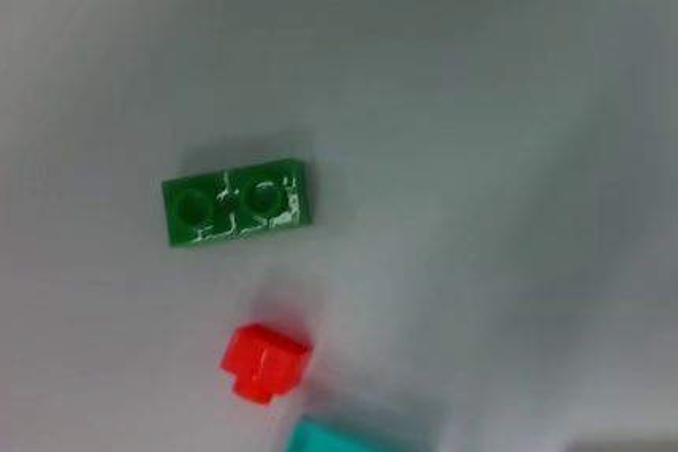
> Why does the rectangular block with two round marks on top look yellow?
It isn't yellow; that block is green.
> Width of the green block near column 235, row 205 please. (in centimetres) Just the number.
1.5
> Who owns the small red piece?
I can't tell from the photo who owns it.
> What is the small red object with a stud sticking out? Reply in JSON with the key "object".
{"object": "toy building brick"}
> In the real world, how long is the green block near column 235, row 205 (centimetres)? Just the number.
3.3
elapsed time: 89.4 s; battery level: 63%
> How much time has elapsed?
The elapsed time is 89.4 s.
